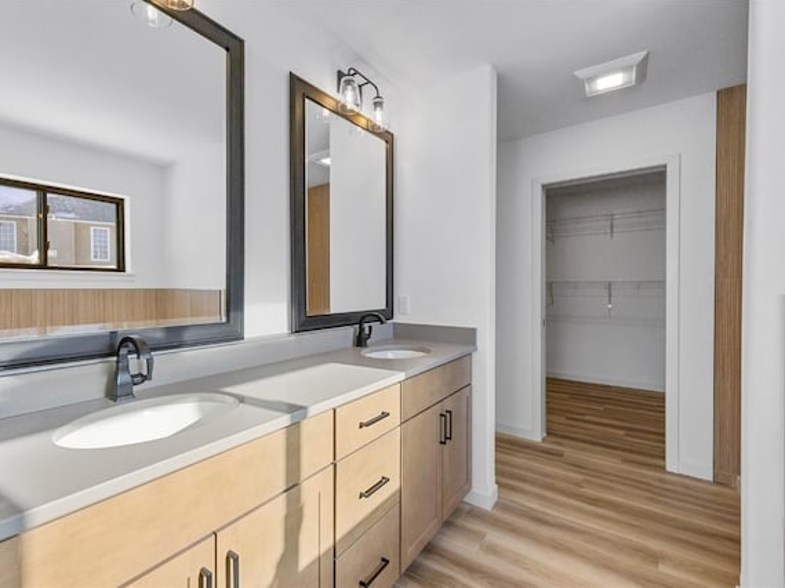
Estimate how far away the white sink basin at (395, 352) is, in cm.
215.8
